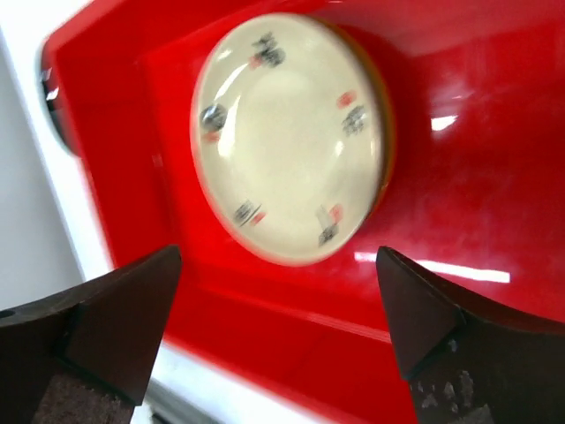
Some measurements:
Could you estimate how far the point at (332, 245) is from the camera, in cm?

21.0 cm.

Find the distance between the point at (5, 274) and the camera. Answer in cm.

62.8 cm.

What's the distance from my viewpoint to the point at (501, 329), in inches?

2.5 in.

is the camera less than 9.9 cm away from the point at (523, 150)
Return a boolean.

False

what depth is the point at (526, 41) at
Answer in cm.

16.1 cm.

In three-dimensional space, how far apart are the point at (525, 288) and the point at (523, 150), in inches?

3.1 in.

